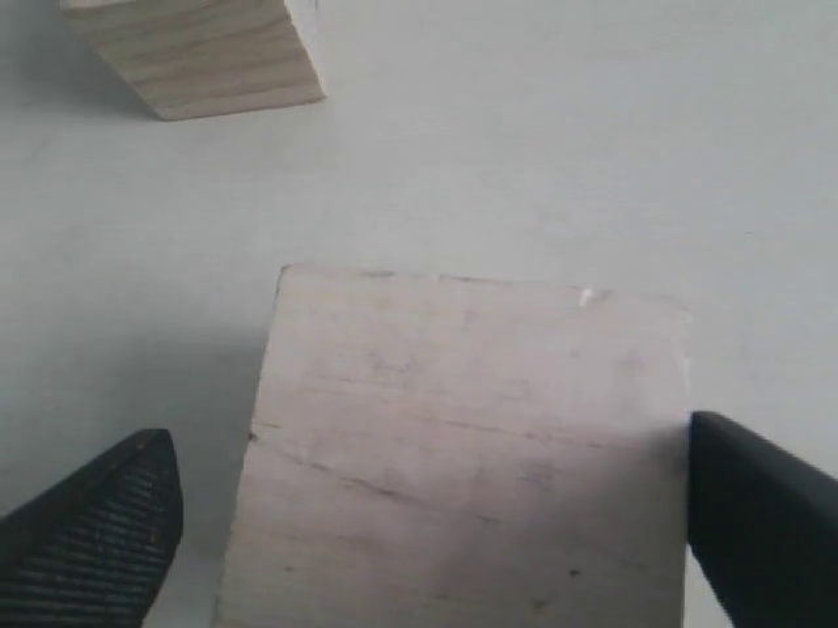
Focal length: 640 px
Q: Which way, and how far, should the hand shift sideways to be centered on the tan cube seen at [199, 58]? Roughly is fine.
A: left 67mm
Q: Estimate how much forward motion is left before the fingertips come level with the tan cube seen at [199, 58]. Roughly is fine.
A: 112mm
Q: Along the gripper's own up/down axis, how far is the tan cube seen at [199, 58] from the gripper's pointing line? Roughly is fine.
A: up 70mm
